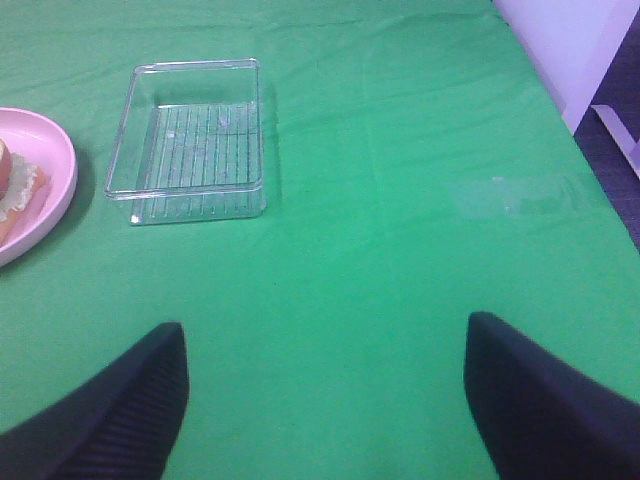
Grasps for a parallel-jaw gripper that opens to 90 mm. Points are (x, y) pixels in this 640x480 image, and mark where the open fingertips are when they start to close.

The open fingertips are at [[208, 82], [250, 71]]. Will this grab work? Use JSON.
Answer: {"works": false, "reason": "finger_hits_object"}

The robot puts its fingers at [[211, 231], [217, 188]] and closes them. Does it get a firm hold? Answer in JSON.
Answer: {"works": true}

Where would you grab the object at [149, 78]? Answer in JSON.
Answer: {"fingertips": [[110, 136], [159, 131]]}

